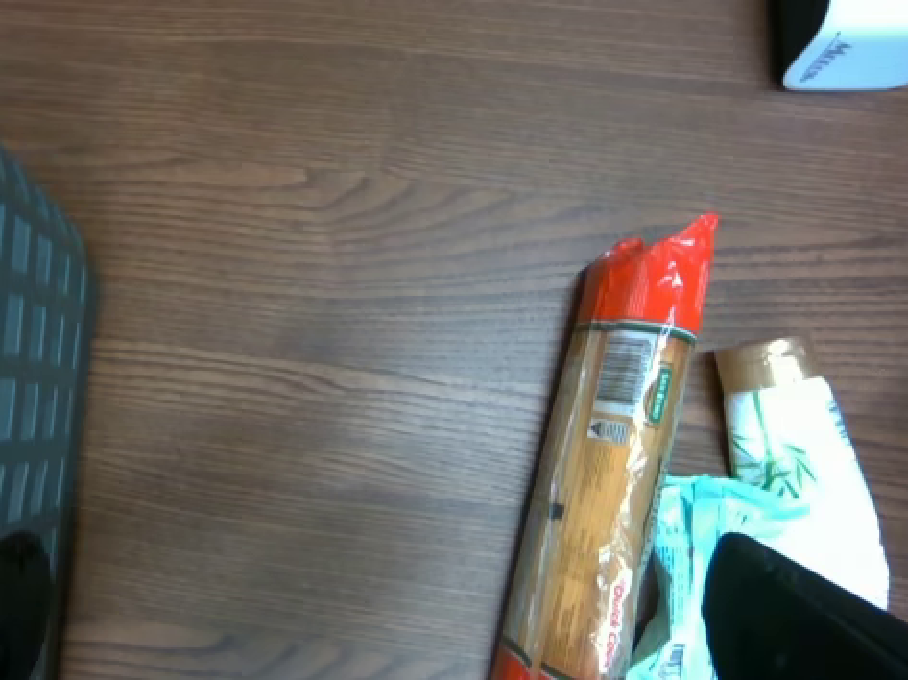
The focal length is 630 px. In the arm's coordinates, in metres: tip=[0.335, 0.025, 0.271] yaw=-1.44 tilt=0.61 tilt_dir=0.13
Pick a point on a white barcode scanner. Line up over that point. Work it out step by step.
White barcode scanner: at (853, 45)
Where the gripper would land: (364, 479)
Error right in the picture ≈ 0.279 m
Error up in the picture ≈ 0.250 m
Picture right, in the arm's axes = (cos(yaw), sin(yaw)) = (cos(-1.44), sin(-1.44)) = (0.130, -0.991)
Picture up, in the arm's axes = (-sin(yaw), cos(yaw)) = (0.991, 0.130)
Move = error right × picture right + error up × picture up = 0.279 × (0.130, -0.991) + 0.250 × (0.991, 0.130) = (0.284, -0.244) m
New position = tip + move = (0.335, 0.025) + (0.284, -0.244) = (0.619, -0.219) m
Distance to move = √(0.284² + (-0.244)²) = 0.374 m
Already lined up (within 0.02 m)? 0.374 ≥ 0.02, so no
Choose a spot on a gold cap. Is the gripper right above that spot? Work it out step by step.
Gold cap: at (763, 364)
Where the gripper would land: (364, 479)
Error right in the picture ≈ 0.219 m
Error up in the picture ≈ 0.066 m
Picture right, in the arm's axes = (cos(yaw), sin(yaw)) = (cos(-1.44), sin(-1.44)) = (0.130, -0.991)
Picture up, in the arm's axes = (-sin(yaw), cos(yaw)) = (0.991, 0.130)
Move = error right × picture right + error up × picture up = 0.219 × (0.130, -0.991) + 0.066 × (0.991, 0.130) = (0.094, -0.208) m
New position = tip + move = (0.335, 0.025) + (0.094, -0.208) = (0.429, -0.183) m
Distance to move = √(0.094² + (-0.208)²) = 0.228 m
Lined up (within 0.02 m)? 0.228 ≥ 0.02, so no
